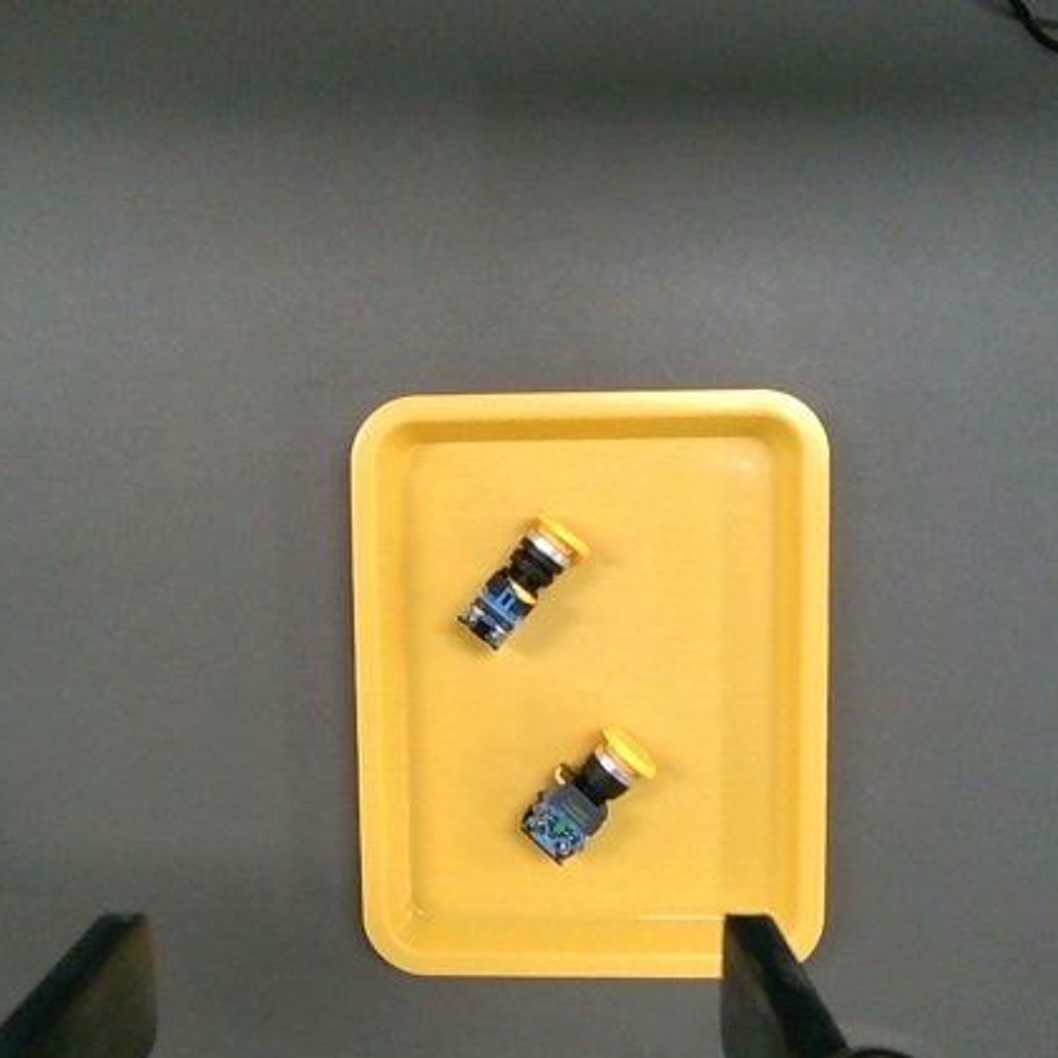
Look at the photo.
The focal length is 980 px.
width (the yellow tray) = 10.5 inches
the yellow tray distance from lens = 22.5 inches
